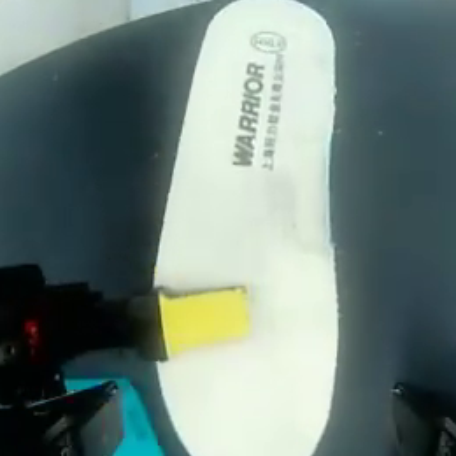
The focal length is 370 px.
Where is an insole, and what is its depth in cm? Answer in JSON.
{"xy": [248, 402], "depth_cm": 16.4}
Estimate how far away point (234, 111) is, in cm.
15.8
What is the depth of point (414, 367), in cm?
36.4
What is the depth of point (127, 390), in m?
0.393
